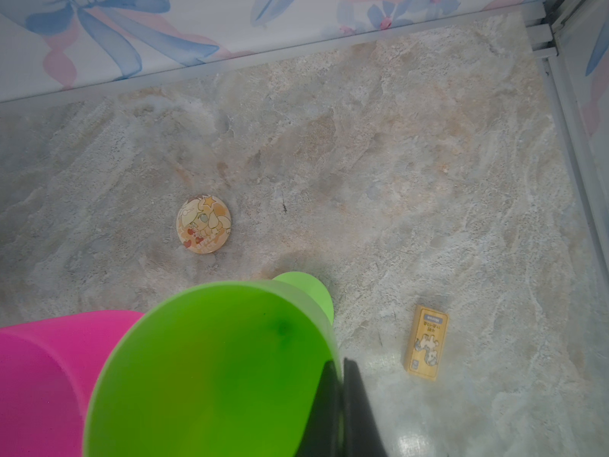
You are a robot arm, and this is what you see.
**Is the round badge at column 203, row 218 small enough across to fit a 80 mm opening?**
yes

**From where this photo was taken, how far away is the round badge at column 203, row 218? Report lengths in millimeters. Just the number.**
266

